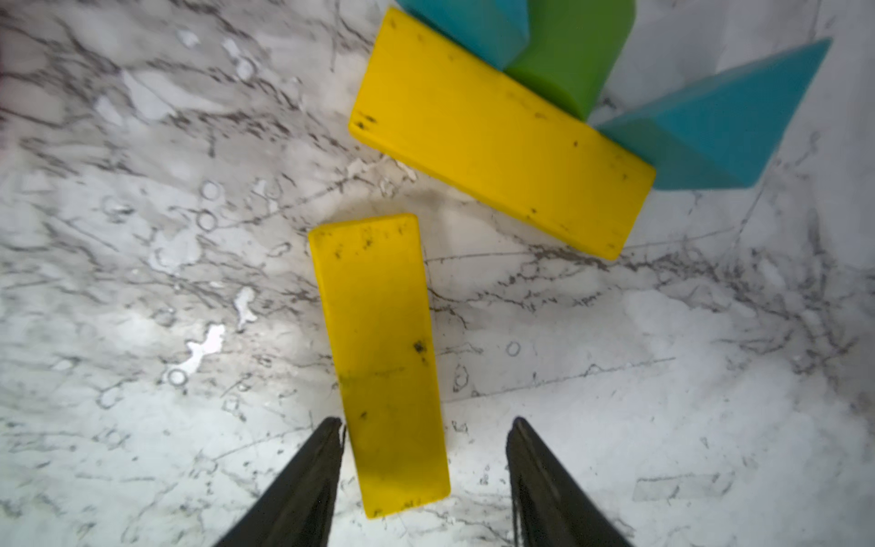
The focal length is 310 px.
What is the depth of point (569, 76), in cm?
8.3
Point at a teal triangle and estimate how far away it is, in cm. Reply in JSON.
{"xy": [709, 133], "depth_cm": 7.9}
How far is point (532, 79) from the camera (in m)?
0.08
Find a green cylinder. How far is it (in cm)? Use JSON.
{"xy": [579, 31], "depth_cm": 8.1}
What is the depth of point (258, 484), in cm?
10.7
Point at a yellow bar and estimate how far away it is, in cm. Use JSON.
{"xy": [366, 253], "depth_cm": 8.3}
